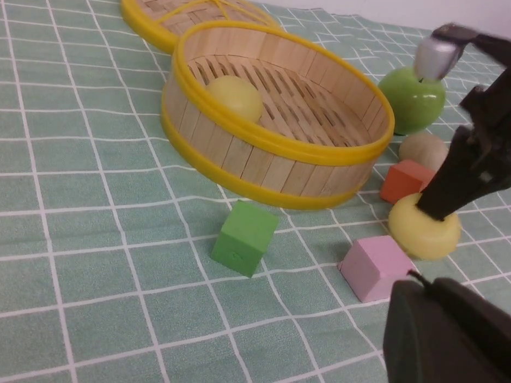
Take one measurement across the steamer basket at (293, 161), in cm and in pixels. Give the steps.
Actual size ≈ 19.5 cm
Opposite edges: (172, 67), (372, 166)
Size in pixels = √((372 - 172)² + (166 - 67)²) = 223 px
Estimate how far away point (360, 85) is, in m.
0.52
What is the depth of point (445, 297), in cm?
10.4
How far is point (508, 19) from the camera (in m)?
1.09
